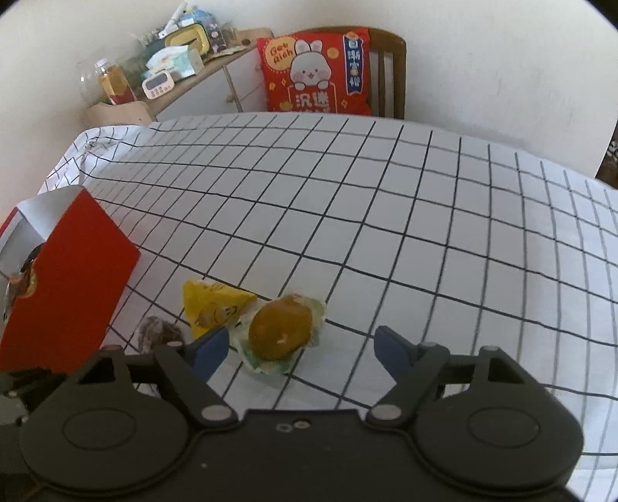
1. Seen from the camera, which is farther off, the spot at (446, 307) or the spot at (477, 167)?
spot at (477, 167)
2. Please estimate how far the spot at (149, 368) lies from the spot at (507, 289). In mm, please. Digits only.
238
3. How far is the spot at (507, 289) from where the picture was taken? In mm, please. Digits only.
186
4. Which is further off, the spot at (161, 372) or the spot at (430, 77)?
spot at (430, 77)
